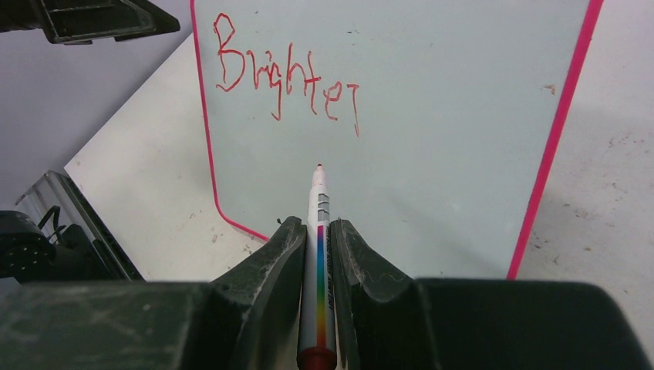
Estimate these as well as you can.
From where the camera stands, is pixel <348, 223> or pixel <116, 150> closer? Answer: pixel <348, 223>
Taking pixel <539, 166> as the closer one, how much farther is pixel <293, 65>? Measure in metres. No need to be exact. Answer: around 0.08 metres
Is pixel <399, 236> located more distant from the camera compared to pixel <578, 104>? (yes/no) Answer: no
Distance of pixel <434, 259> relative to pixel <539, 166>? Measure in metres. No need to be exact. Answer: around 0.11 metres
is pixel <434, 259> closer than 0.47 metres to the camera
(yes/no) Answer: yes
Can you estimate how far pixel <293, 65> is from pixel <116, 150>? Measure in metres. No need to be exact. Answer: around 0.50 metres
Give the 3D distance separating pixel <399, 236> and pixel <348, 223>. Measure in metres. No need to be exact. Answer: around 0.17 metres
